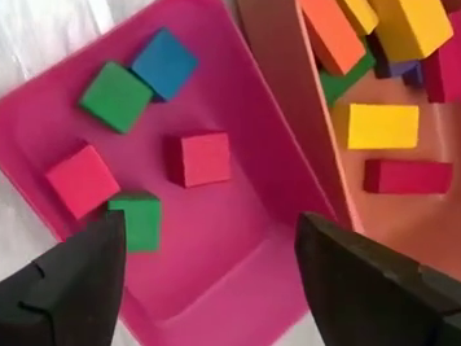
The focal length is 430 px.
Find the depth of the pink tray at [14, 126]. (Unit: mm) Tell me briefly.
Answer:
Estimated at 237 mm.
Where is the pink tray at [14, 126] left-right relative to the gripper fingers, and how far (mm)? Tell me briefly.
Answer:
Estimate: 96 mm to the left.
